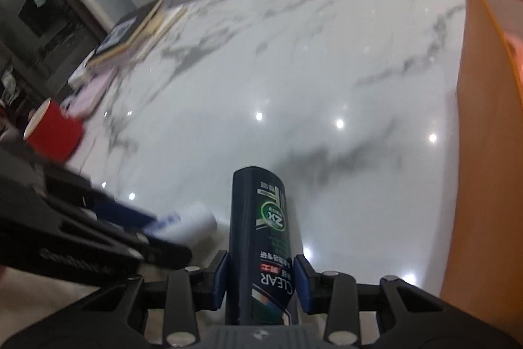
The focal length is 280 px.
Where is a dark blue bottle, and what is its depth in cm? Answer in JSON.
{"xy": [261, 233], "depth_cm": 13.8}
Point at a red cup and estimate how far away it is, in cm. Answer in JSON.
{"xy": [53, 131], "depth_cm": 35.1}
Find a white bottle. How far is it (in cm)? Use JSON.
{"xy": [189, 222], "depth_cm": 18.0}
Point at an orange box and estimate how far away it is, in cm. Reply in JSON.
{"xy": [494, 166], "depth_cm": 8.5}
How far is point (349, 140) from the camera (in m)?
0.216
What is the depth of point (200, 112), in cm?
30.2
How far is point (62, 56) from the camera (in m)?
1.975
